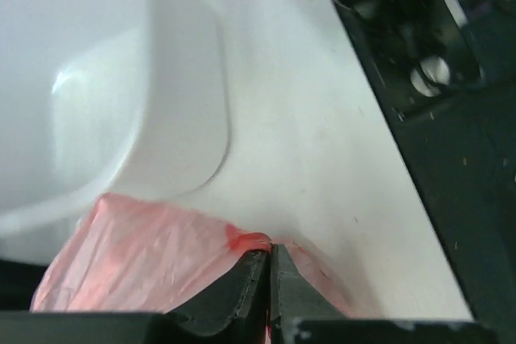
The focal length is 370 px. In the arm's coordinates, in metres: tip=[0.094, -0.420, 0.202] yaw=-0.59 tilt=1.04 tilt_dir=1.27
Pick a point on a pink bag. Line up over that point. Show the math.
Pink bag: at (133, 276)
Spot straight below the gripper: (374, 245)
Error right in the image ~ -0.080 m
Error up in the image ~ -0.015 m
Image right, in the arm's axes = (cos(yaw), sin(yaw)) = (cos(-0.59), sin(-0.59)) = (0.831, -0.556)
Image up, in the arm's axes = (-sin(yaw), cos(yaw)) = (0.556, 0.831)
Move = error right * image right + error up * image up = -0.080 * (0.831, -0.556) + (-0.015) * (0.556, 0.831) = (-0.075, 0.032) m
New position = tip + move = (0.094, -0.420) + (-0.075, 0.032) = (0.019, -0.388) m
Length of the move = sqrt((-0.075)**2 + 0.032**2) = 0.082 m
Lined up before moving (within 0.02 m)? 0.082 >= 0.02, so no
